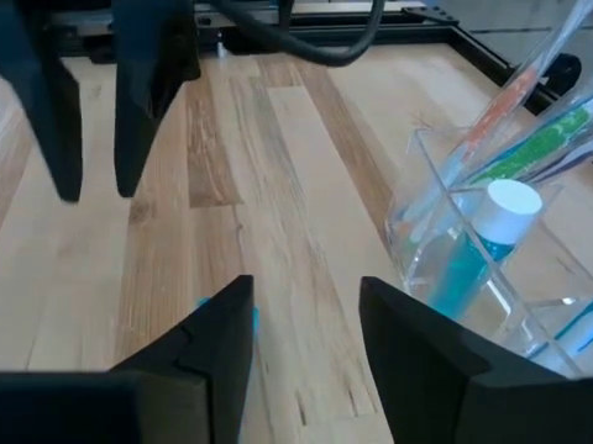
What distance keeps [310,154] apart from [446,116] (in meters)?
0.164

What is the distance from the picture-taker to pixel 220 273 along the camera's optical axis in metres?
0.255

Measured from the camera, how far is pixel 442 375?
2.58 inches

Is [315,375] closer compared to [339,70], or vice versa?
[315,375]

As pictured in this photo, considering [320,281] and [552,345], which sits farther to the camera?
[320,281]

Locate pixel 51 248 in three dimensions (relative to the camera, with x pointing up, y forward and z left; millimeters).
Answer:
(-18, 256, 164)

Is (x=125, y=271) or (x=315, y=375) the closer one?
(x=315, y=375)

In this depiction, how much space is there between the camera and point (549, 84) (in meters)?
0.458

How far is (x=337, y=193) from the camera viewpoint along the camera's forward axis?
321mm

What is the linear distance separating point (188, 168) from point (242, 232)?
87 millimetres

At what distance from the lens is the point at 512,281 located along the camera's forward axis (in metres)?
0.273

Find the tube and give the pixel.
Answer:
(252, 317)

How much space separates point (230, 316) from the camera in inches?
3.04

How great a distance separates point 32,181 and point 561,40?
36.1 cm

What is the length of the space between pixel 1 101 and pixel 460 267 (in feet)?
1.429

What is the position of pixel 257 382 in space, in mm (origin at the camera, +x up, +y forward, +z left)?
(-84, 206, 20)

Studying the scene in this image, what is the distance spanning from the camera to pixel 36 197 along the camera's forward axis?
0.943 ft

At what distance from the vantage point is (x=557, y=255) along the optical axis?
0.962ft
